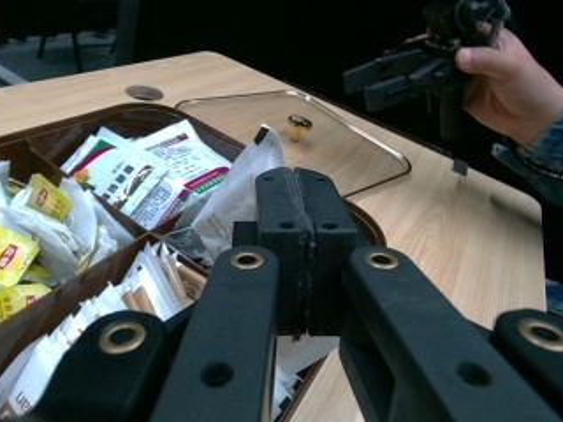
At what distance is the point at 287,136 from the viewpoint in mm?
516

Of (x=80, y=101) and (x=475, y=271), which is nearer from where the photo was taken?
(x=475, y=271)

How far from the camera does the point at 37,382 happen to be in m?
0.169

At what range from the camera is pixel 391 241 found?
1.273ft

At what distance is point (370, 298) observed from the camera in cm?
7.0

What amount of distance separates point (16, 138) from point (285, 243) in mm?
262

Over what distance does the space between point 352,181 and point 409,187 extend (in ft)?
0.269

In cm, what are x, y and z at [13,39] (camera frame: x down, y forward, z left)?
(-93.5, 198.2, 146.1)

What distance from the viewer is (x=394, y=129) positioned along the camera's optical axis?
2.130 feet

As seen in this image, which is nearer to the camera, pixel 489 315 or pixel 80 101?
pixel 489 315

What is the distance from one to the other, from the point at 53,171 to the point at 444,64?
36.1cm

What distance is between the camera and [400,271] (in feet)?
0.252

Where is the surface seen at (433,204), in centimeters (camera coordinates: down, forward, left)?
(-0.8, 47.5, -18.6)

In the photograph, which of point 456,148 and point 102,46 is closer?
point 456,148

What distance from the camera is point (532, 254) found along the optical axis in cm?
44.7

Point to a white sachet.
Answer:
(243, 189)

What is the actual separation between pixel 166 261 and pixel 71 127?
15.9 cm

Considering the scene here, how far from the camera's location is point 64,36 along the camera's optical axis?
229.5cm
